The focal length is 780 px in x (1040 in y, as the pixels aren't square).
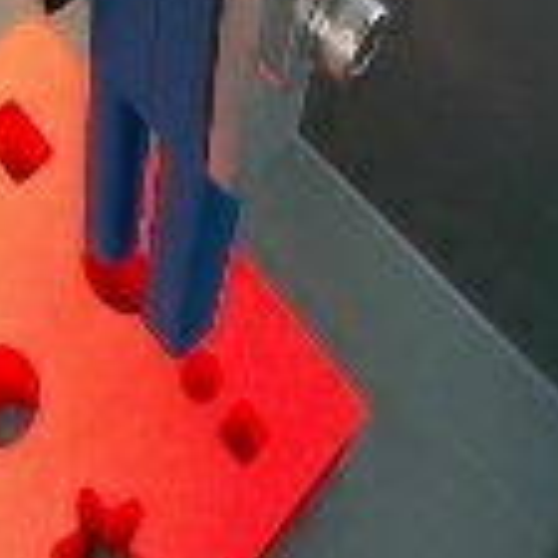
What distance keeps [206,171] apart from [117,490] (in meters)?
0.190

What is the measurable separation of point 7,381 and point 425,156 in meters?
0.228

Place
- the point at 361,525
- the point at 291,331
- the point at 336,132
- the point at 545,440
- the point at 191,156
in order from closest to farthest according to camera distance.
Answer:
the point at 191,156 < the point at 291,331 < the point at 361,525 < the point at 545,440 < the point at 336,132

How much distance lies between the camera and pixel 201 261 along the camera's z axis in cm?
16.8

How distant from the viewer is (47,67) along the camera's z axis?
0.386 m

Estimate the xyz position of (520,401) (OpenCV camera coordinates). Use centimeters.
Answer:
(11.8, 4.5, 42.6)

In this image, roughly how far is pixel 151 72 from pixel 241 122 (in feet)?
0.101

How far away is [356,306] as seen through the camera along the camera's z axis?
0.428 metres

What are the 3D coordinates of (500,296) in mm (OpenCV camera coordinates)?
(111, 6, 430)

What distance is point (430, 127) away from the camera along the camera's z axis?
16.29 inches

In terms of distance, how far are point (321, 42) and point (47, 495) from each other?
9.32 inches

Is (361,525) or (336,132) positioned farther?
(336,132)

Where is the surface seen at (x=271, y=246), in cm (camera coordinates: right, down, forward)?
(-0.5, -1.4, 43.1)

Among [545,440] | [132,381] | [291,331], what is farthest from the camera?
[545,440]

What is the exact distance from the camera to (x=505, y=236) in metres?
0.415

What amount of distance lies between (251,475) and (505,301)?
0.168m

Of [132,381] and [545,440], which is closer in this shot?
[132,381]

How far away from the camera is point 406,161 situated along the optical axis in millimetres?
430

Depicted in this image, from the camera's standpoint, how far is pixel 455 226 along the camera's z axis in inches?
16.90

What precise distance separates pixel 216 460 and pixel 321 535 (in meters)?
0.074

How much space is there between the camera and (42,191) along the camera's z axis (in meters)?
0.358

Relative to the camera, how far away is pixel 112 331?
0.339 m

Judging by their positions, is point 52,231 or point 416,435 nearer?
point 52,231
